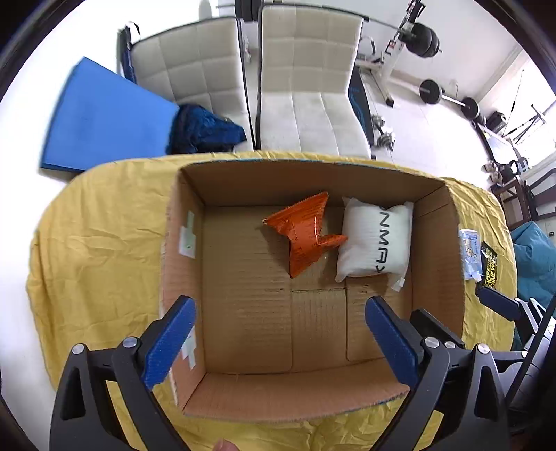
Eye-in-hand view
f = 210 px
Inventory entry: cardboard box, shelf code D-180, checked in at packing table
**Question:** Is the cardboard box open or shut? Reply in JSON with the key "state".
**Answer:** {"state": "open"}

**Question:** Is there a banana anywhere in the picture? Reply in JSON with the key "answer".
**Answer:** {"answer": "no"}

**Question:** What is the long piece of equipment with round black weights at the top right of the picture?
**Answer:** It is a barbell.

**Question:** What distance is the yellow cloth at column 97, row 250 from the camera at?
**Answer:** Approx. 25.9 centimeters

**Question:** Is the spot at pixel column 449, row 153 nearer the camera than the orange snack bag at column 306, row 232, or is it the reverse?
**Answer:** The orange snack bag at column 306, row 232

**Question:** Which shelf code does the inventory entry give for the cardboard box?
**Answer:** The shelf code is D-180.

